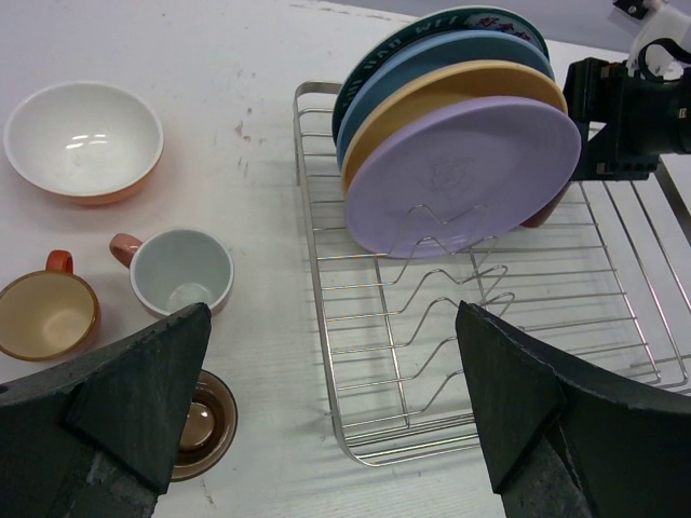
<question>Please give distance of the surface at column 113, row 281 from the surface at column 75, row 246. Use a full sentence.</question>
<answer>A straight line from the surface at column 113, row 281 to the surface at column 75, row 246 would be 4.6 centimetres long.</answer>
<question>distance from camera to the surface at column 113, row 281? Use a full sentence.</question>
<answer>The surface at column 113, row 281 sits 36.0 centimetres from the camera.</answer>
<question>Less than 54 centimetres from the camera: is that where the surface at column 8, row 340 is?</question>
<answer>Yes</answer>
